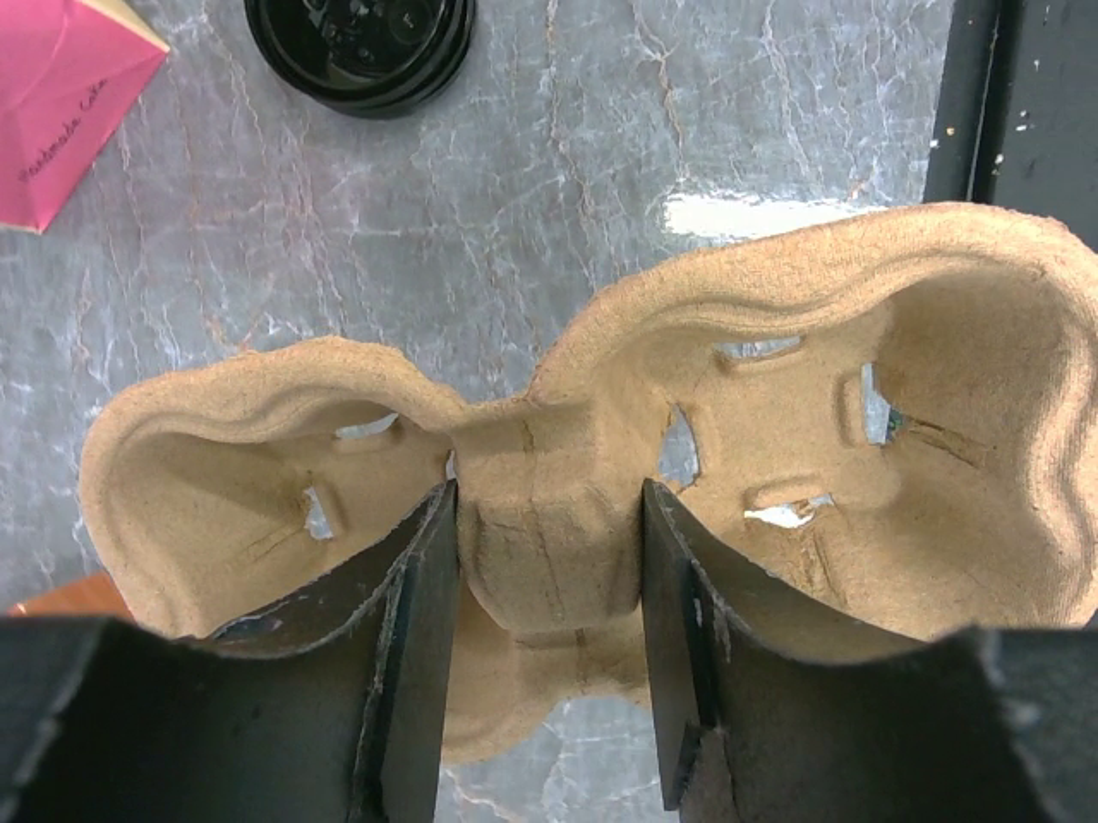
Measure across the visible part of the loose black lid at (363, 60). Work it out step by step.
Real size ≈ 7.8 cm
Endpoints: (266, 60), (462, 60)
Apparent size = 462 − 266 = 196 px
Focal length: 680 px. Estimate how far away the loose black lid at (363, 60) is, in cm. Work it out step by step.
Depth = focal length × real size ÷ apparent size = 680 × 7.8 ÷ 196 = 27.1 cm
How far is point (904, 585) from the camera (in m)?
0.161
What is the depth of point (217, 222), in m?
0.314
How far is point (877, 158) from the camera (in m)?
0.282
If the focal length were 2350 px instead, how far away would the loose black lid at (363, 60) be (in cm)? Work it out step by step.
Depth = focal length × real size ÷ apparent size = 2350 × 7.8 ÷ 196 = 93.5 cm
